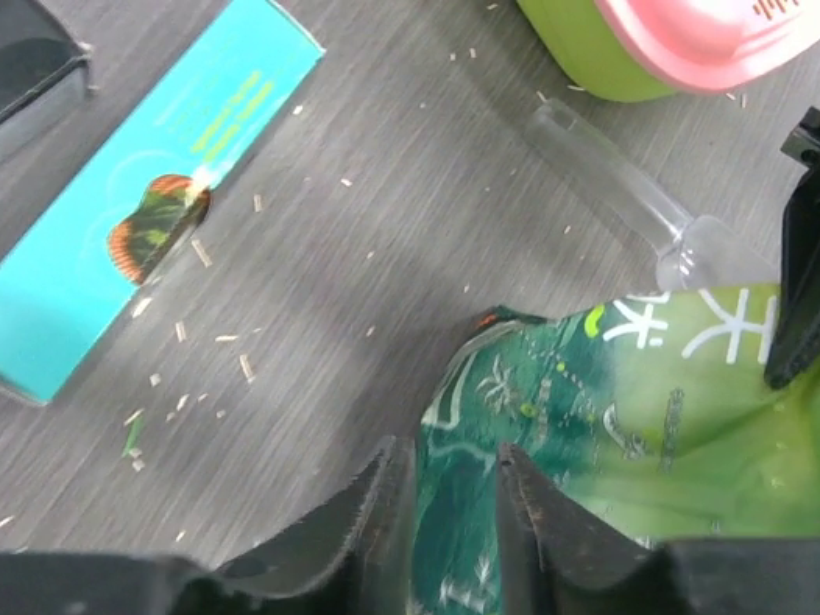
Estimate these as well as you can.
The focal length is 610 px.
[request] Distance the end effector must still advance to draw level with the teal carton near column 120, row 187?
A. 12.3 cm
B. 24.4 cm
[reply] A. 12.3 cm
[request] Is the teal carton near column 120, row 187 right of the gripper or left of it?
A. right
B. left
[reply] B. left
